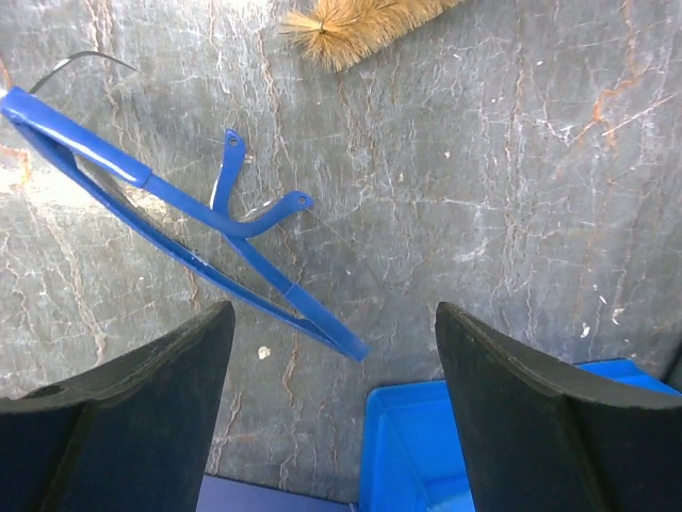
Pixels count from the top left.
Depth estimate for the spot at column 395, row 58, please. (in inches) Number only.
7.3
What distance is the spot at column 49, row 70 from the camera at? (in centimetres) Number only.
15.6
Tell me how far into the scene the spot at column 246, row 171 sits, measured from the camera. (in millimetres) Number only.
185
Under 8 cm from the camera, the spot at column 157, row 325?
nope
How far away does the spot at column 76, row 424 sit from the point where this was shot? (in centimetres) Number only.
6.2
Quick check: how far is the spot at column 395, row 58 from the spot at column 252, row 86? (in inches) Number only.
2.6
